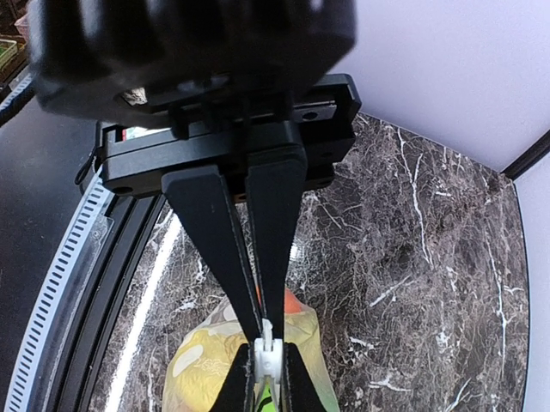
[request] I'm trying to figure out if the spot at (369, 151) or the spot at (312, 237) is closer to the camera. Which? Answer in a sentence.
[reply] In the comparison between the spot at (369, 151) and the spot at (312, 237), the closer to the camera is the spot at (312, 237).
[request] Is the spot at (410, 196) further away from the camera than the spot at (102, 281)?
[reply] yes
[request] What distance separates the spot at (410, 196) from the spot at (509, 278)? Reply in plain English.
[reply] Straight-line distance, the spot at (410, 196) to the spot at (509, 278): 0.275 meters.
[request] Calculate the distance from the spot at (27, 336) to the spot at (369, 151). Answer in a sentence.
[reply] The distance separating the spot at (27, 336) and the spot at (369, 151) is roughly 0.625 meters.
[request] Which sits closer to the camera, the spot at (27, 336) or the spot at (509, 278), in this frame? Answer in a sentence.
[reply] Between the spot at (27, 336) and the spot at (509, 278), the lens is nearest to the spot at (27, 336).
[request] What is the distance between the camera and the spot at (363, 68)? Answer in a sentence.
[reply] The spot at (363, 68) has a depth from the camera of 0.512 meters.
[request] Estimate how far the spot at (312, 237) lies from the spot at (363, 68) in the physical scene. Answer in a sentence.
[reply] Measured in 3D, the distance from the spot at (363, 68) to the spot at (312, 237) is 0.352 meters.
